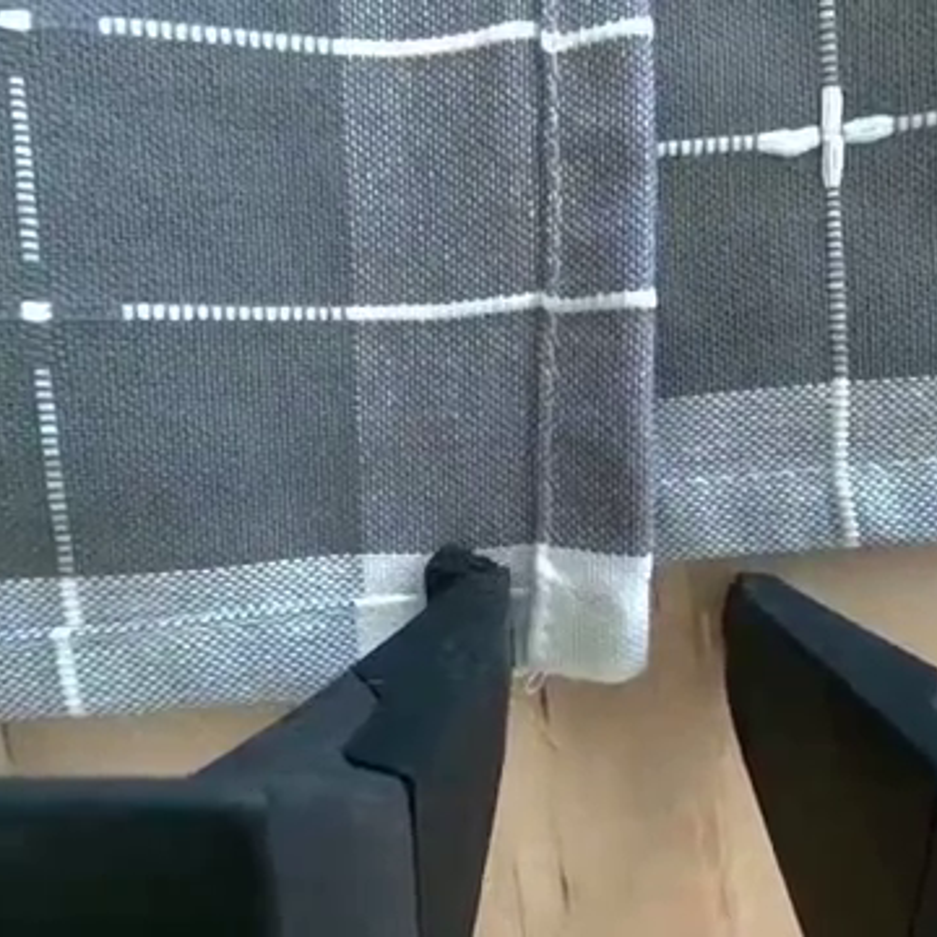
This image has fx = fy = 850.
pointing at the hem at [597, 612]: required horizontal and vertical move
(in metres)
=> left: 0.006 meters / up: 0.002 meters
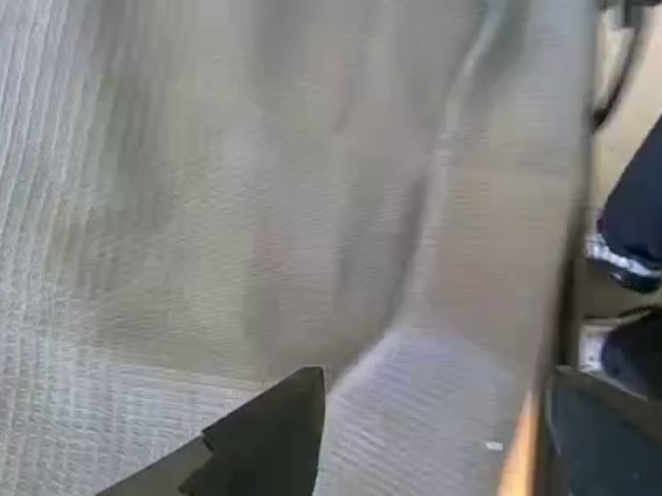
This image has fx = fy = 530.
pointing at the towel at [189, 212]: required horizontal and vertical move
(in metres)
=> left: 0.082 meters / up: 0.019 meters
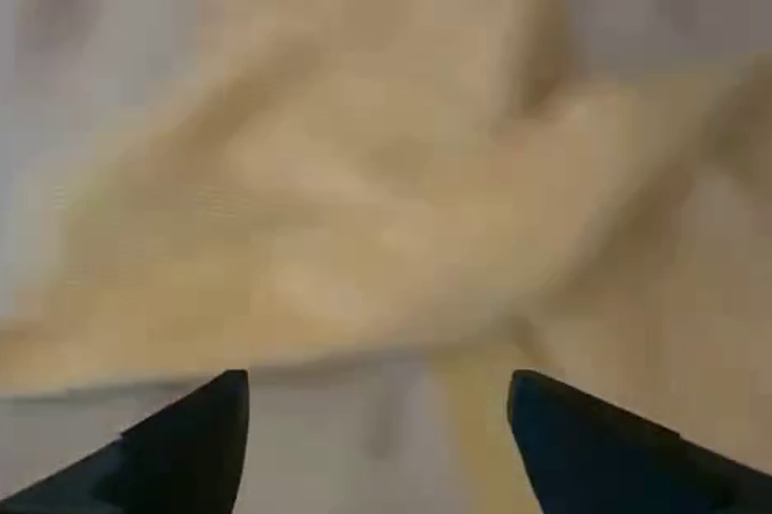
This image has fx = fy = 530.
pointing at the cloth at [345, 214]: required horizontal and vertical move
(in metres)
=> left: 0.004 meters / up: 0.003 meters
